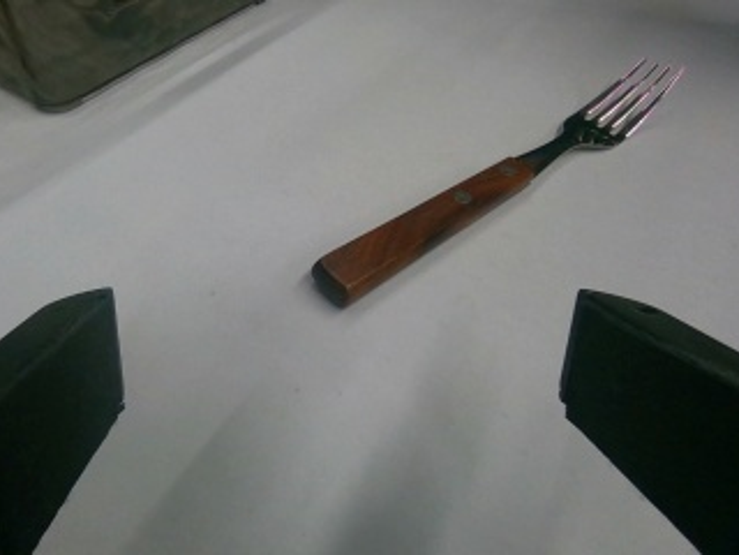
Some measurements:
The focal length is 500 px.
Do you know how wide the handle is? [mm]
14 millimetres
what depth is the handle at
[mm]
156 millimetres
